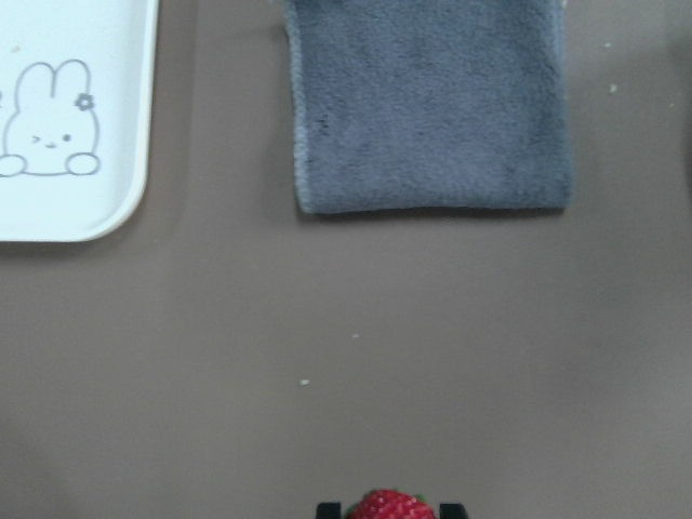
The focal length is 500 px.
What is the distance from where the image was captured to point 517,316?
22.3cm

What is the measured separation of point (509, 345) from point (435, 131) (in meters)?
0.102

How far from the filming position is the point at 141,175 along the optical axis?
0.244 m

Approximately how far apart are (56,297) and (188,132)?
10.6 centimetres

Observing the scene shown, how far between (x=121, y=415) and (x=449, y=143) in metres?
0.200

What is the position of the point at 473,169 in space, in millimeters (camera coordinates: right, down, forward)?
(56, -39, 222)

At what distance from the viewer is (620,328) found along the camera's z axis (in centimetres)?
21.8

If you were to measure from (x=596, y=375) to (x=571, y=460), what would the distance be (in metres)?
0.037

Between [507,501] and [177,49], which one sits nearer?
[507,501]

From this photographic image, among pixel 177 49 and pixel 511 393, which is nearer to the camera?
pixel 511 393

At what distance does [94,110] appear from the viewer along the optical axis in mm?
260

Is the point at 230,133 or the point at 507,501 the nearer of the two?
the point at 507,501

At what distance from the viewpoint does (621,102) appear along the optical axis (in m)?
0.232

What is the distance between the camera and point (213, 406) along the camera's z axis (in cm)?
23.3

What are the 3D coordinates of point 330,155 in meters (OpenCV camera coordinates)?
(-0.008, -0.047, 0.229)

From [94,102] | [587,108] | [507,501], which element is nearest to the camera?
[507,501]

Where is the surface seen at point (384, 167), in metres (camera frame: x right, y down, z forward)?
(0.017, -0.041, 0.225)

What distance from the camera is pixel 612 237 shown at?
0.734 feet

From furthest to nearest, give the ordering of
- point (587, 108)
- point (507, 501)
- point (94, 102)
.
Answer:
point (94, 102) > point (587, 108) > point (507, 501)

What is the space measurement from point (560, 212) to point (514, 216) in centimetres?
2.1

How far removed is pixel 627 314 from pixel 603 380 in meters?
0.031

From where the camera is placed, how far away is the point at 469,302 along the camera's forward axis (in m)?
0.227

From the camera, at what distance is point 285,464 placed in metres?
0.226
